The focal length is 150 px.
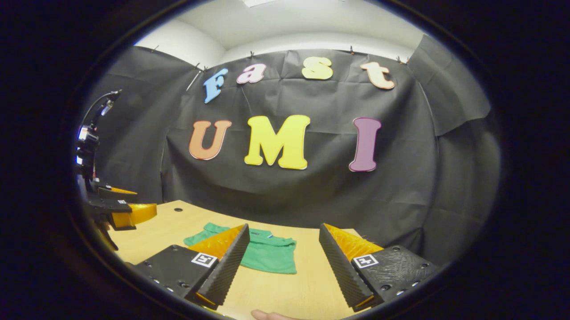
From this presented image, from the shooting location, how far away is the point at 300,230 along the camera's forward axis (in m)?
0.575

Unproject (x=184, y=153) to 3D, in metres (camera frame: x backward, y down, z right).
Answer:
(-0.845, -0.087, -0.737)

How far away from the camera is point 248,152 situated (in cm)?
72.4

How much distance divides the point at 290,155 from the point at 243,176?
28.0 cm

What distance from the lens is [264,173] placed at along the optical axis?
27.55 inches

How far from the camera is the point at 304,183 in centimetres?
65.3

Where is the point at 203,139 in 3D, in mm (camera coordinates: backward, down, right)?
(-803, -179, -533)

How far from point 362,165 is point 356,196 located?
16.9 cm

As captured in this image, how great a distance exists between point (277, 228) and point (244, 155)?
444mm

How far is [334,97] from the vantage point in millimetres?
608

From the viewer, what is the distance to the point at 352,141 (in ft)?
1.942

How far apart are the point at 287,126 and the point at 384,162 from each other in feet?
1.677

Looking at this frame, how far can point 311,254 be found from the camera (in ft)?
1.234

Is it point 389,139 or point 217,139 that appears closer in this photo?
point 389,139

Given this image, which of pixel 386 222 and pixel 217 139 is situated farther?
pixel 217 139

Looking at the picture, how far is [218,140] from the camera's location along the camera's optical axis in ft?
2.535

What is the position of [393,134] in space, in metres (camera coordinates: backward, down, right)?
(-0.536, -0.162, 0.527)

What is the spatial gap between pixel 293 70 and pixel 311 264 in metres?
1.019

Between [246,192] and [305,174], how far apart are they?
1.080ft

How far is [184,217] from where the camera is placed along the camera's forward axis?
49.6 cm
